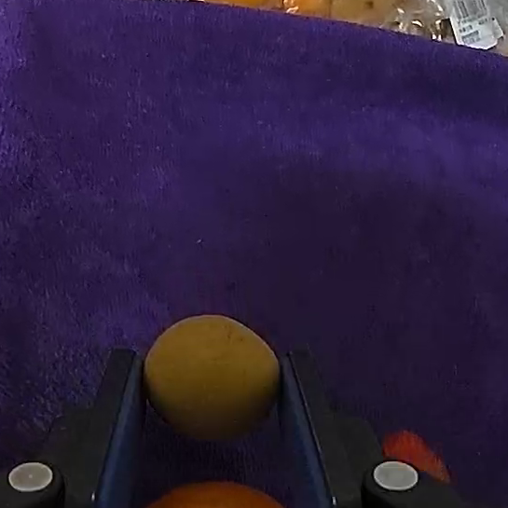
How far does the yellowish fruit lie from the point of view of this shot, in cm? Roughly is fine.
about 11 centimetres
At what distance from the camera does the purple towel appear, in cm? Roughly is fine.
about 19 centimetres
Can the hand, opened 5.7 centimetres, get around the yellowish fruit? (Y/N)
Y
